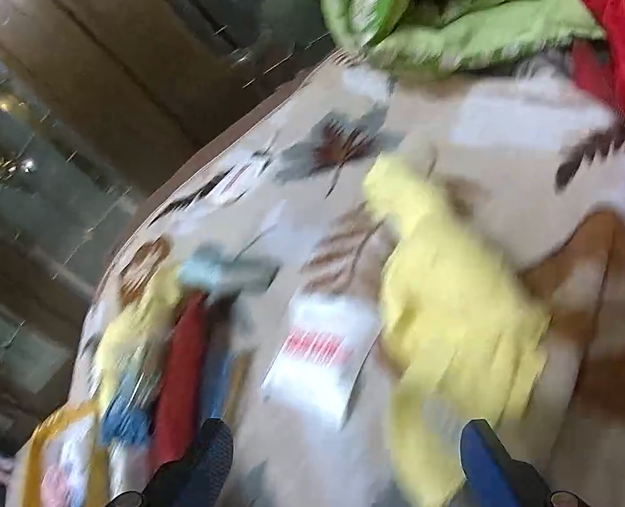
What distance separates the spot at pixel (265, 250) from the camera?
A) 0.110 meters B) 0.195 meters C) 0.062 meters D) 0.347 meters
D) 0.347 meters
Is it the spot at pixel (42, 231) or the spot at pixel (308, 386) that's closer to the camera?
A) the spot at pixel (308, 386) B) the spot at pixel (42, 231)
A) the spot at pixel (308, 386)
The spot at pixel (556, 416) is less than 0.06 meters from camera, true?
A) Yes B) No
B) No
